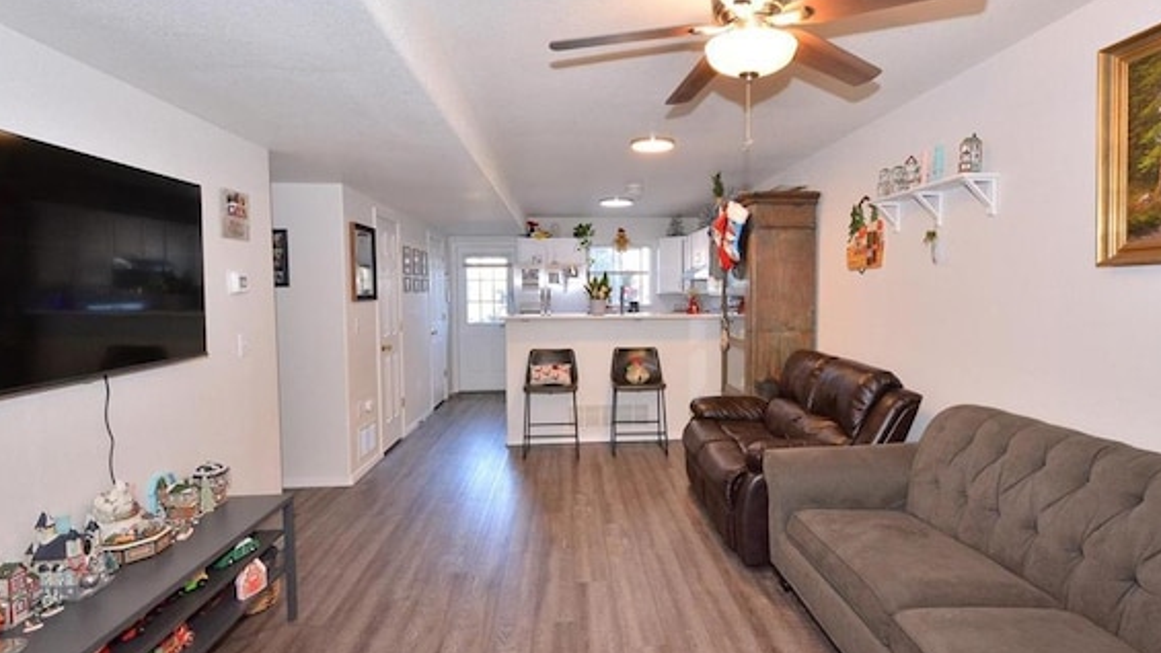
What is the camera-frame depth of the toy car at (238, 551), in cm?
230.7
